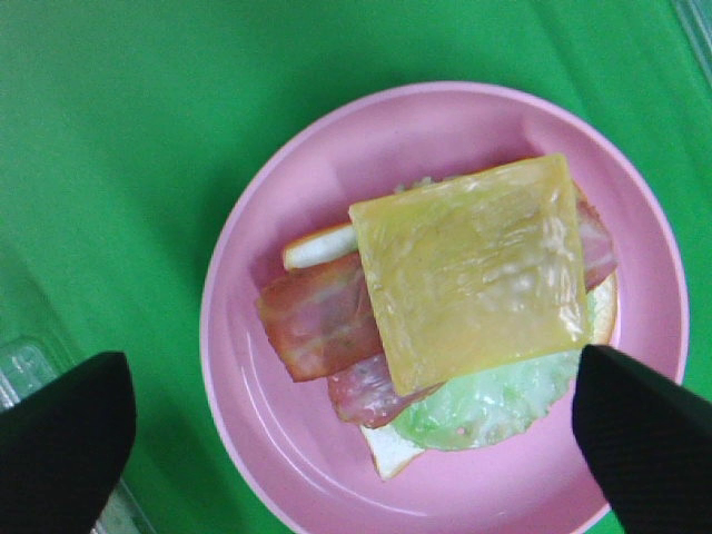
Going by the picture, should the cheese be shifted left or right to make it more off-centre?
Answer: right
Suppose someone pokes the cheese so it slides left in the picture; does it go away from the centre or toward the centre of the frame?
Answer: toward the centre
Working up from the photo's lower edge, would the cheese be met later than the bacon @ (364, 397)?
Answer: yes
